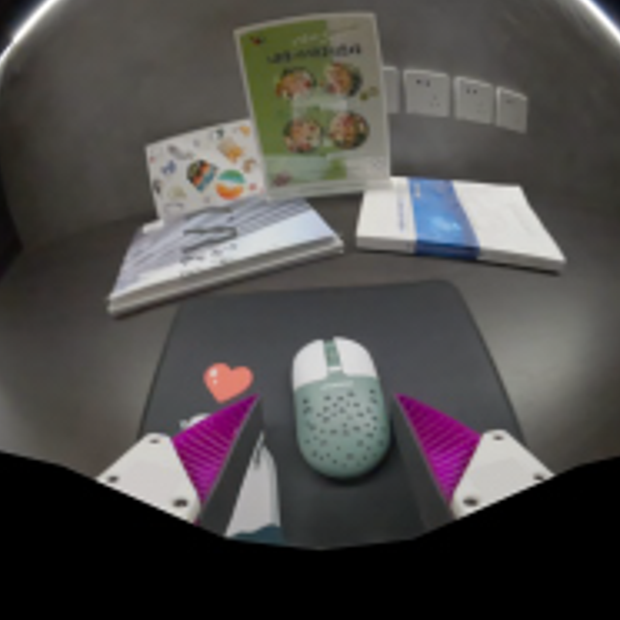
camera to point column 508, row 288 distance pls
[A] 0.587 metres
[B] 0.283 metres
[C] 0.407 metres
[B]

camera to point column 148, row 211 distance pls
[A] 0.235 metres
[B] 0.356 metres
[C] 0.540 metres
[C]

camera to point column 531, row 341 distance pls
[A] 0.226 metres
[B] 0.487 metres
[A]

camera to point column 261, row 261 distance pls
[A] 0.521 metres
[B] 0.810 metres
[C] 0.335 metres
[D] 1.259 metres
[C]

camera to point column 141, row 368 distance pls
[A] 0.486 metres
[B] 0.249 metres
[B]

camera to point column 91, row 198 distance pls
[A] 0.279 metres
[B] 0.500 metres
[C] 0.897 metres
[B]

